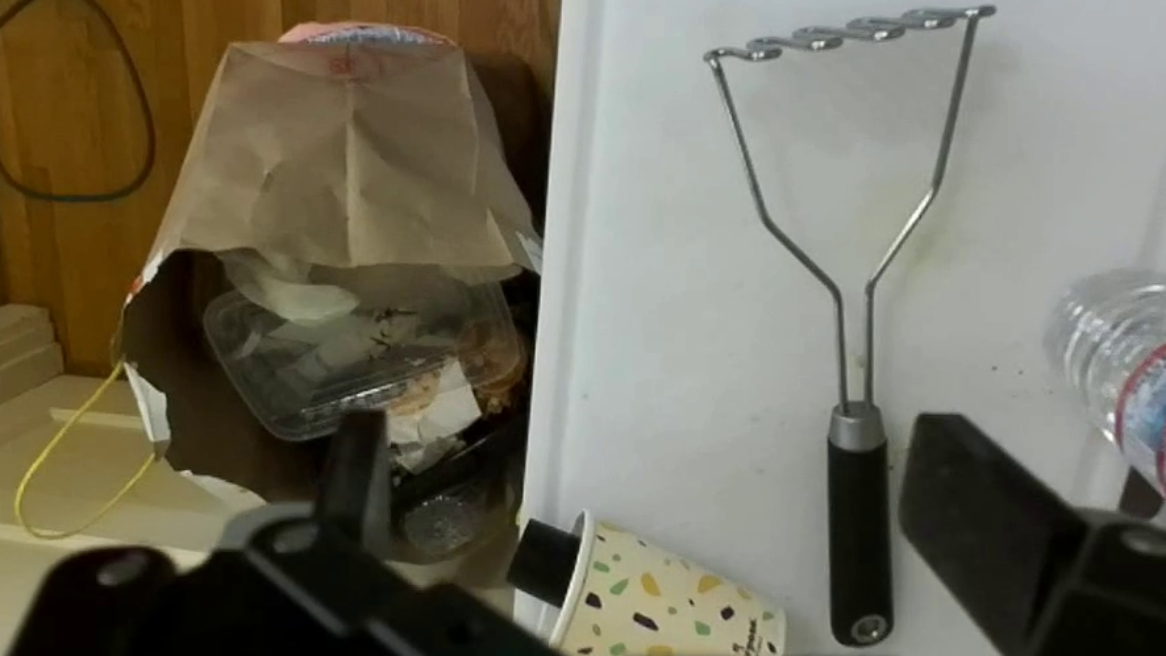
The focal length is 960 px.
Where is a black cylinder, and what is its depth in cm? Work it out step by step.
Location: (544, 561)
Edge pixels: (532, 596), (556, 528)
Size in the image = sqrt((556 - 532)^2 + (596 - 528)^2) = 72 px
Actual size: about 3.7 cm
Distance = focal length * actual size / size in the image = 960 * 3.7 / 72 = 49.3 cm
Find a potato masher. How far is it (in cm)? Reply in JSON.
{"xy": [858, 426], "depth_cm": 45.0}
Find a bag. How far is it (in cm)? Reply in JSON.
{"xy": [349, 170], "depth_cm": 69.1}
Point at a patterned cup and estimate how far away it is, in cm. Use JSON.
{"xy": [679, 594], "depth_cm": 50.3}
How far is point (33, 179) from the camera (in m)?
1.635
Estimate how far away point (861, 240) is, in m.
0.451
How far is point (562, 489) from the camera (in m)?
0.533
